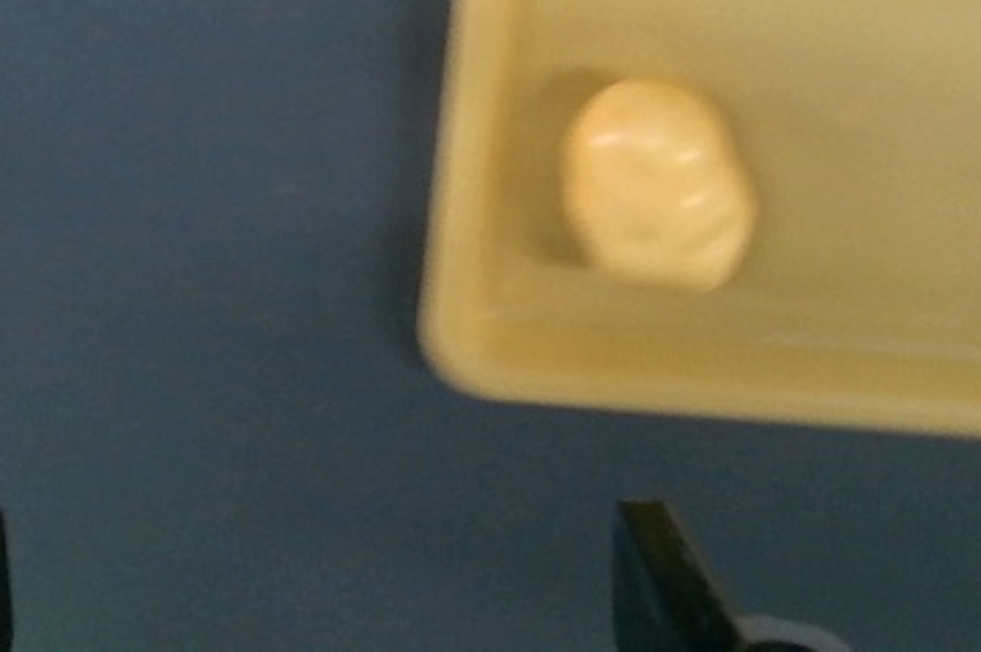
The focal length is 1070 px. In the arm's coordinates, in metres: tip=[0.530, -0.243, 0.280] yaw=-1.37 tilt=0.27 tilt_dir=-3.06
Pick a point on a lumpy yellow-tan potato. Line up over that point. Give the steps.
Lumpy yellow-tan potato: pixel (656, 187)
Spot straight below the gripper: (377, 72)
Error right in the image ≈ 0.108 m
Error up in the image ≈ -0.036 m
Image right, in the arm's axes = (cos(yaw), sin(yaw)) = (cos(-1.37), sin(-1.37)) = (0.199, -0.980)
Image up, in the arm's axes = (-sin(yaw), cos(yaw)) = (0.980, 0.199)
Move = error right * image right + error up * image up = 0.108 * (0.199, -0.980) + (-0.036) * (0.980, 0.199) = (-0.014, -0.113) m
Target = tip + move = (0.530, -0.243) + (-0.014, -0.113) = (0.516, -0.356) m
Length of the move = sqrt((-0.014)^2 + (-0.113)^2) = 0.114 m
Lined up before moving (within 0.02 m)? 0.114 >= 0.02, so no
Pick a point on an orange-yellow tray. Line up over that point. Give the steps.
Orange-yellow tray: pixel (954, 4)
Spot straight below the gripper: (377, 72)
Error right in the image ≈ 0.228 m
Error up in the image ≈ 0.027 m
Image right, in the arm's axes = (cos(yaw), sin(yaw)) = (cos(-1.37), sin(-1.37)) = (0.199, -0.980)
Image up, in the arm's axes = (-sin(yaw), cos(yaw)) = (0.980, 0.199)
Move = error right * image right + error up * image up = 0.228 * (0.199, -0.980) + 0.027 * (0.980, 0.199) = (0.072, -0.218) m
Target = tip + move = (0.530, -0.243) + (0.072, -0.218) = (0.602, -0.461) m
Length of the move = sqrt(0.072^2 + (-0.218)^2) = 0.230 m
Lined up before moving (within 0.02 m)? 0.230 >= 0.02, so no
